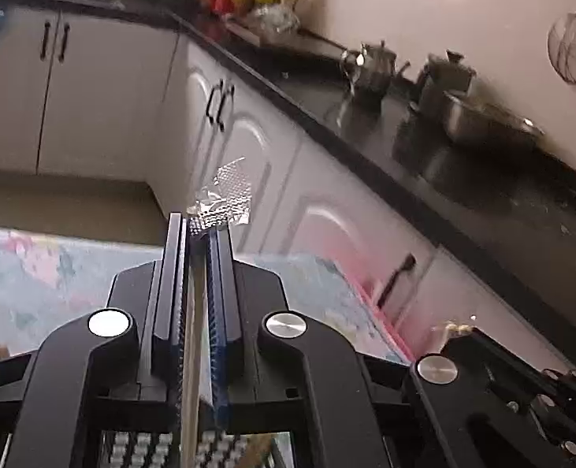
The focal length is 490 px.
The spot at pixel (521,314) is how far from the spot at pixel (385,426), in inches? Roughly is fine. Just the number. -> 21
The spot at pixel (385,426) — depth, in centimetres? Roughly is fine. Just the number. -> 8
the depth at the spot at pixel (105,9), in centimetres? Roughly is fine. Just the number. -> 133
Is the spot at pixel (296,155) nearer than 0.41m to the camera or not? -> nope
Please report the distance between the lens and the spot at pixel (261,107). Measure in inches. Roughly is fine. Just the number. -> 43
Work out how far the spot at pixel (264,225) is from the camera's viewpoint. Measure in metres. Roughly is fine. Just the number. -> 1.07
